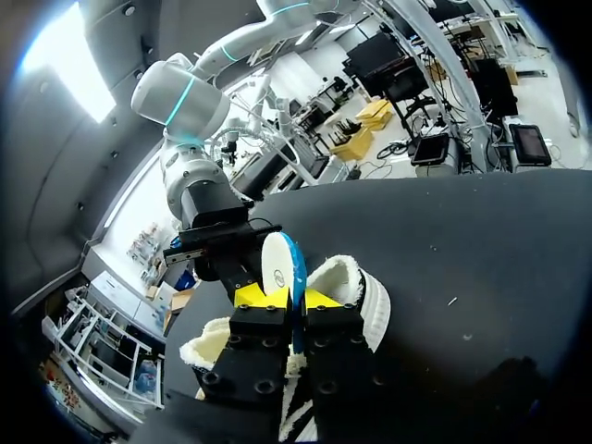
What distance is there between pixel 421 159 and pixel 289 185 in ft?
5.201

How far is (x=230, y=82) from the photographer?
13.051 feet

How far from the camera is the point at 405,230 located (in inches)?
7.19

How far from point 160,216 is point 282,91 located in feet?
15.282

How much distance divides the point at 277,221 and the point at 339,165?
5.067 ft

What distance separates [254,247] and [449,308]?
184mm

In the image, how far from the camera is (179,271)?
351.8 centimetres

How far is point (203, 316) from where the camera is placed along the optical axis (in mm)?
389

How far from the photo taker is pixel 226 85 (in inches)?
155.75

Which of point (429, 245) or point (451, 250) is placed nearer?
point (451, 250)

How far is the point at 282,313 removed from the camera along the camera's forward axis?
3.18 inches

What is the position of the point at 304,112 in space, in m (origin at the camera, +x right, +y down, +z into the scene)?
(0.088, -1.316, 2.203)

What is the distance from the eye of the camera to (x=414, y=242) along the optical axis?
16.5cm

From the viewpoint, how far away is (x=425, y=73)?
576 mm

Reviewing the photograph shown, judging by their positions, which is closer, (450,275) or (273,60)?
(450,275)

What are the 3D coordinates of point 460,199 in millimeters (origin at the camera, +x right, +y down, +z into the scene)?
(165, -18, 148)

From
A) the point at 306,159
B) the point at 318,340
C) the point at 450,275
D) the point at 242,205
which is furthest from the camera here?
the point at 306,159
